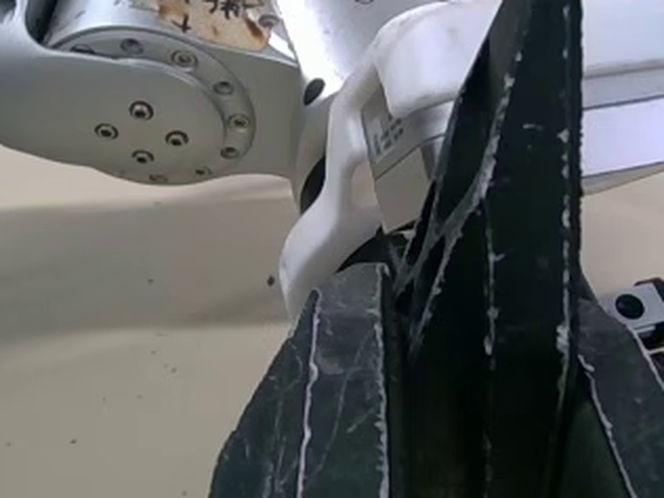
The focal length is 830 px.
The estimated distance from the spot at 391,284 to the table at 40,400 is sixteen centimetres.
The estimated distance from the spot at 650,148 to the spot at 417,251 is four centimetres.
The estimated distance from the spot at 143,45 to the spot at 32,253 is ten centimetres.
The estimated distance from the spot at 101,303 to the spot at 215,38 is nine centimetres.
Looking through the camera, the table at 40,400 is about twenty-one centimetres away.
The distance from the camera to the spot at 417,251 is nine centimetres.
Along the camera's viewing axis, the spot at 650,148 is eleven centimetres out.
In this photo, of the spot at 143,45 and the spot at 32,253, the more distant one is the spot at 32,253.
